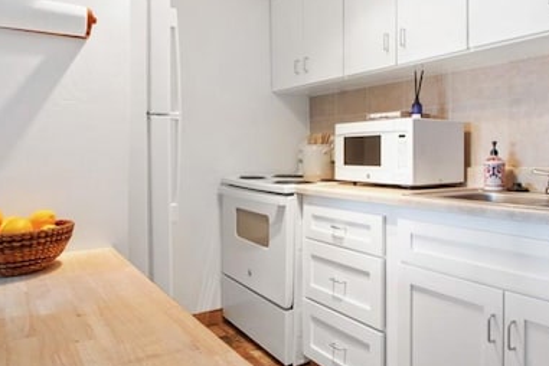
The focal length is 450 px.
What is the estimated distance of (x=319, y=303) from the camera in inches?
88.9

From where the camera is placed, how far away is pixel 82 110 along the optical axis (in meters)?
1.47

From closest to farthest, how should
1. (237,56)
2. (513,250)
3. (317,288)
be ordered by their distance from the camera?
(513,250), (317,288), (237,56)

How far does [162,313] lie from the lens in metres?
0.88

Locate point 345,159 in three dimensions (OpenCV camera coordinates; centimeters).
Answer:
(38, -13, 240)

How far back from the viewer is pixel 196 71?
295cm

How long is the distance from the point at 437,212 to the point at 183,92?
1.89m

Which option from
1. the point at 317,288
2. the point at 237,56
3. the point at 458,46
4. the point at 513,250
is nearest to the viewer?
the point at 513,250

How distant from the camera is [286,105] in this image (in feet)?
10.6

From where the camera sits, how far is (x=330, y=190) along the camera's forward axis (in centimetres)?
209

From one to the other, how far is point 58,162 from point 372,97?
1.86 m

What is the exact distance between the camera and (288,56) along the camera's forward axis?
2.95 meters

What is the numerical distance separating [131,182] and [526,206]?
1.46 metres

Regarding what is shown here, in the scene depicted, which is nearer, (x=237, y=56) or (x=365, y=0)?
(x=365, y=0)

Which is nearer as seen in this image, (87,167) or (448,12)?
(87,167)

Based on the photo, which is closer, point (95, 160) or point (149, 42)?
point (95, 160)

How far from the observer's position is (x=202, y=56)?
9.71ft

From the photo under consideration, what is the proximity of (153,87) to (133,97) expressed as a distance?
0.82 feet

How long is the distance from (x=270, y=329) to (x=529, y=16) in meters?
1.96

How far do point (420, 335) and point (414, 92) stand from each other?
52.1 inches

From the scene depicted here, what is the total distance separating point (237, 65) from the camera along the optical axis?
3068 millimetres

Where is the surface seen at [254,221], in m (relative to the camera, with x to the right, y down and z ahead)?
(-0.11, 0.21, 2.66)

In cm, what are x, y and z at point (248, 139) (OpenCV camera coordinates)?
(-17, -31, 314)
